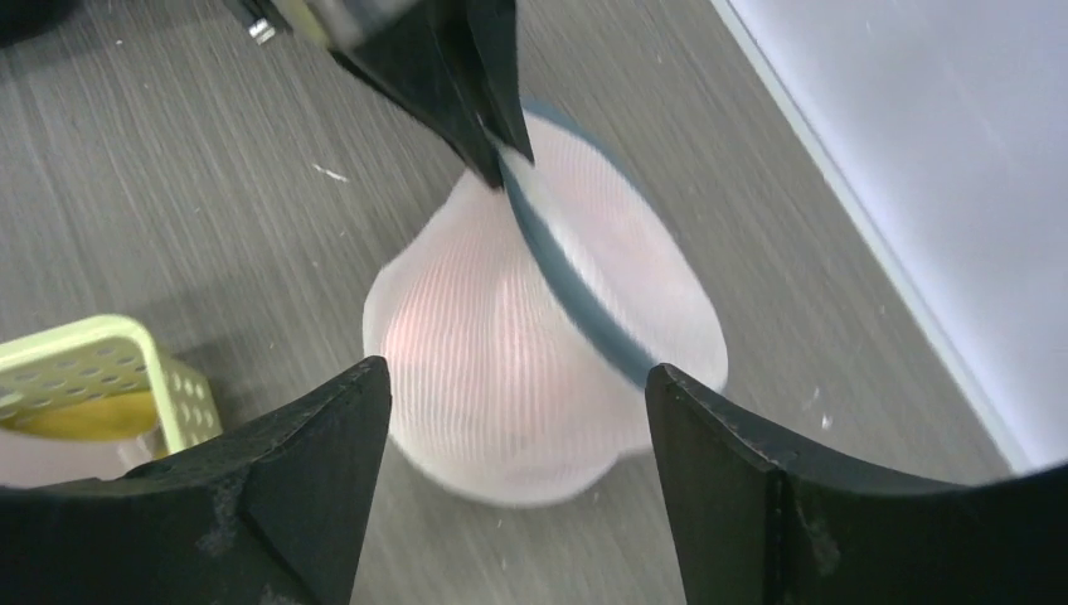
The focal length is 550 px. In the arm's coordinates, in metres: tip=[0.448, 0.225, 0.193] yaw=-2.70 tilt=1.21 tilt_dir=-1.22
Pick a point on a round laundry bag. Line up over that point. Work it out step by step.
Round laundry bag: at (539, 299)
Going straight down, the gripper lands at: (478, 412)
Gap right in the image ≈ 0.018 m
Gap up in the image ≈ 0.039 m
Image right, in the arm's axes = (cos(yaw), sin(yaw)) = (cos(-2.70), sin(-2.70)) = (-0.904, -0.427)
Image up, in the arm's axes = (-sin(yaw), cos(yaw)) = (0.427, -0.904)
Move = gap right × image right + gap up × image up = 0.018 × (-0.904, -0.427) + 0.039 × (0.427, -0.904) = (0.000, -0.043) m
Target = tip + move = (0.448, 0.225) + (0.000, -0.043) = (0.448, 0.182) m
Length of the move = √(0.000² + (-0.043)²) = 0.043 m
Lined up already (within 0.02 m)? 0.043 ≥ 0.02, so no
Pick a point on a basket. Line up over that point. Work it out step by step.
Basket: at (91, 359)
Going straight down, the gripper lands at: (478, 412)
Gap right in the image ≈ -0.162 m
Gap up in the image ≈ 0.024 m
Image right, in the arm's axes = (cos(yaw), sin(yaw)) = (cos(-2.70), sin(-2.70)) = (-0.904, -0.427)
Image up, in the arm's axes = (-sin(yaw), cos(yaw)) = (0.427, -0.904)
Move = gap right × image right + gap up × image up = -0.162 × (-0.904, -0.427) + 0.024 × (0.427, -0.904) = (0.157, 0.047) m
Target = tip + move = (0.448, 0.225) + (0.157, 0.047) = (0.605, 0.272) m
Length of the move = √(0.157² + 0.047²) = 0.164 m
Lined up already (within 0.02 m)? 0.164 ≥ 0.02, so no
